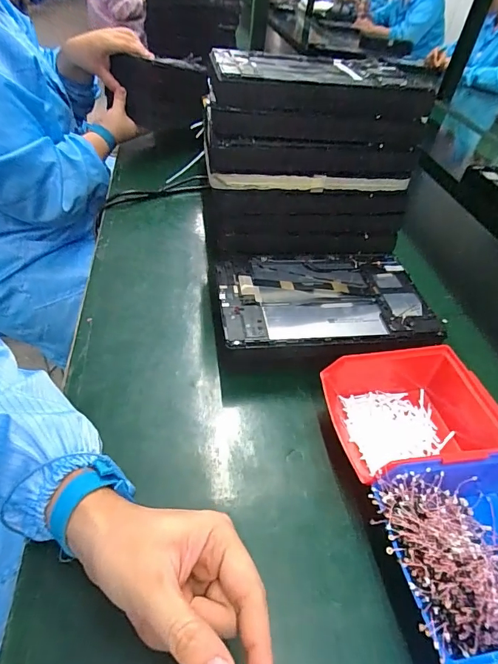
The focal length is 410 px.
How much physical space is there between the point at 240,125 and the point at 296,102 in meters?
0.06

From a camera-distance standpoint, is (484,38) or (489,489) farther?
(484,38)

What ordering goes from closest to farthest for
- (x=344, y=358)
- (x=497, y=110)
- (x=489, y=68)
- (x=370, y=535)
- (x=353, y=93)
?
(x=370, y=535) → (x=344, y=358) → (x=353, y=93) → (x=497, y=110) → (x=489, y=68)

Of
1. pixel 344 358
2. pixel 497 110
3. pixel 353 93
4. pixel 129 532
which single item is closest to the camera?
pixel 129 532

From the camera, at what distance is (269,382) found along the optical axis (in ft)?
1.41

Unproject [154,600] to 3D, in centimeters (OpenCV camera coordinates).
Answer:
(-4.9, 14.0, 21.2)

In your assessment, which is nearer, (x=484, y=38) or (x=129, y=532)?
(x=129, y=532)

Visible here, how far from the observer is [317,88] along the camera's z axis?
0.43 m

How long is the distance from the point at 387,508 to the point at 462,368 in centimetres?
16.2

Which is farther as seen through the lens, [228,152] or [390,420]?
[228,152]

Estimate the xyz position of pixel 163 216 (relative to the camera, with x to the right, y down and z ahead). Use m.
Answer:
(-0.143, -0.191, 0.676)

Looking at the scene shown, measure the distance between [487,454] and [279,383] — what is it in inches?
7.65

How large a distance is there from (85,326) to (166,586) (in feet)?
1.10

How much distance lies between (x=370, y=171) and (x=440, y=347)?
0.740ft

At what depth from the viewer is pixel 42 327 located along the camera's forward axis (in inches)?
32.45

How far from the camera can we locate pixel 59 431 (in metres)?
0.30

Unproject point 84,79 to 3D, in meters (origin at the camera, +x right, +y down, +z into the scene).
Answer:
(-0.332, -0.508, 0.820)

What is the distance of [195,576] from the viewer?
249mm

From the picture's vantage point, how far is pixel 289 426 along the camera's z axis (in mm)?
402

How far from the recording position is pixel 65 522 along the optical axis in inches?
10.76

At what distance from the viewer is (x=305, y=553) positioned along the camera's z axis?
319 mm

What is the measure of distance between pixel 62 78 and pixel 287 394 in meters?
0.81

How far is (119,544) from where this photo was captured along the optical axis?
0.773 feet
